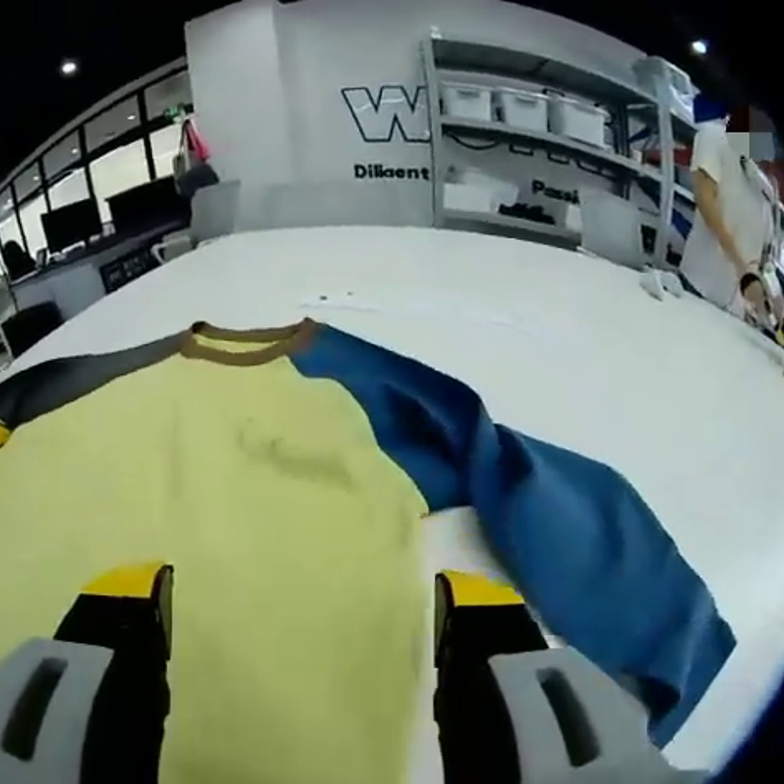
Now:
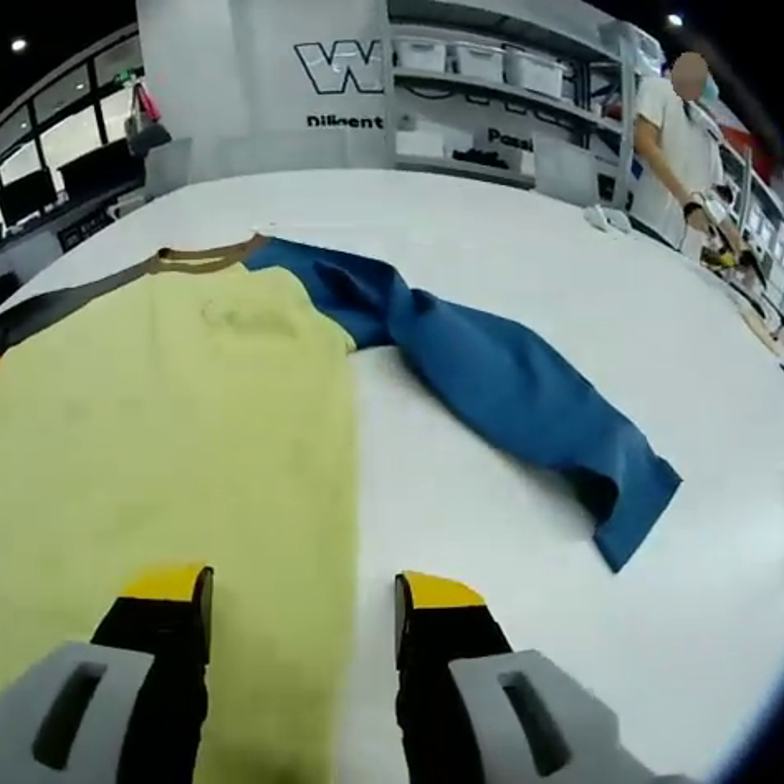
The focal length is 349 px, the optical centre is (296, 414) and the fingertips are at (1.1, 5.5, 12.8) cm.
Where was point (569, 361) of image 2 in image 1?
[652, 509]
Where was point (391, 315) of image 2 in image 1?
[472, 465]
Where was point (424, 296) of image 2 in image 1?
[517, 448]
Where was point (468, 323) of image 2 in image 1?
[562, 485]
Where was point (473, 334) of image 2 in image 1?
[567, 502]
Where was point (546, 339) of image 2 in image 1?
[633, 485]
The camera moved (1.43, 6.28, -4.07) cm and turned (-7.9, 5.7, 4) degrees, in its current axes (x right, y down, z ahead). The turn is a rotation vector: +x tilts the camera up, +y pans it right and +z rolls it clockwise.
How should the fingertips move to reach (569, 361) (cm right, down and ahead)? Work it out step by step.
In image 1: (652, 509)
Lens distortion: too large to triangulate
Depth ~ 19.4 cm
Right of the camera ~ 19.8 cm
Down from the camera ~ -3.8 cm
Offset = (right, down, depth) - fingertips = (19.8, -3.8, 19.4) - (1.1, 5.5, 12.8) = (18.7, -9.3, 6.6) cm
Between the fingers? no
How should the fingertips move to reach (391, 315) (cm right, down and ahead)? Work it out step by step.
In image 1: (472, 465)
Lens distortion: too large to triangulate
Depth ~ 20.7 cm
Right of the camera ~ 5.9 cm
Down from the camera ~ -6.2 cm
Offset = (right, down, depth) - fingertips = (5.9, -6.2, 20.7) - (1.1, 5.5, 12.8) = (4.8, -11.7, 7.9) cm
Between the fingers? no
